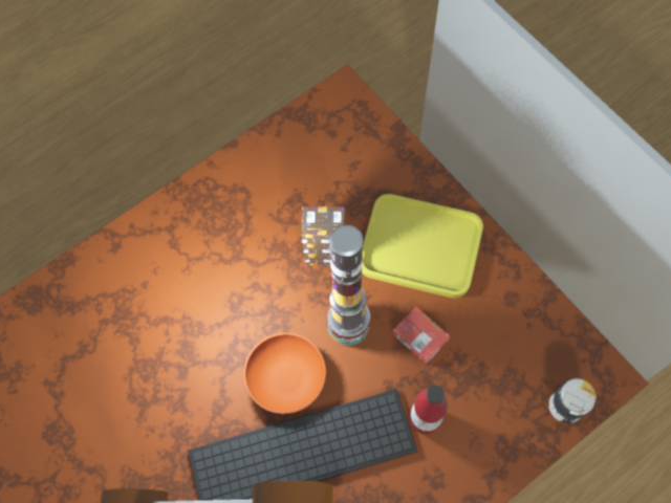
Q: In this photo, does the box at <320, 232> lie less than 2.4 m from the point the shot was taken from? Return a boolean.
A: True
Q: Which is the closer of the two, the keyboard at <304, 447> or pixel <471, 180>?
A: Closer: the keyboard at <304, 447>
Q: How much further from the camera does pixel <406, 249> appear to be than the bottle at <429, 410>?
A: Something like 0.30 m.
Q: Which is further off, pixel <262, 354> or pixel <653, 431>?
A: Pixel <653, 431> is the farther one.
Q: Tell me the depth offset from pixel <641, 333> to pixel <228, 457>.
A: I'd say -0.62 m.
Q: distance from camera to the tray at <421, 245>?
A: I'd say 1.78 m.
